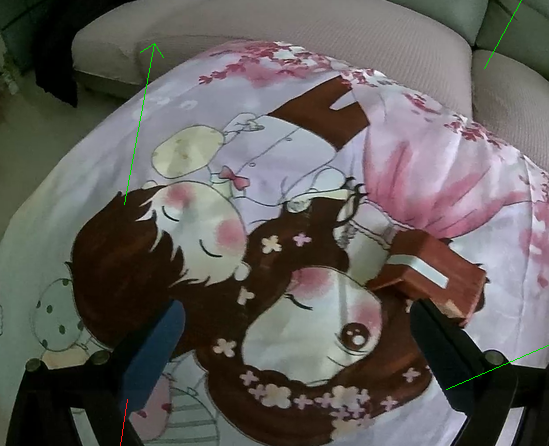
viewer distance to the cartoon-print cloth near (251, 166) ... 22 centimetres.
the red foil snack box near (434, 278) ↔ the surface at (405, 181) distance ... 9 centimetres.
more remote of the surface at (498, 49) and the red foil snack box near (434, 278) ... The surface at (498, 49).
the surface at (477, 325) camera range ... 15 centimetres.
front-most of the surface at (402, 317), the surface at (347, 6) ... The surface at (402, 317).
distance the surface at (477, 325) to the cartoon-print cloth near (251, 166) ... 22 centimetres.
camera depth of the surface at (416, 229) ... 18 centimetres.
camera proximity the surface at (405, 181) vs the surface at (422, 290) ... The surface at (422, 290).
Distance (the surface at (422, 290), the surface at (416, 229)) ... 5 centimetres.
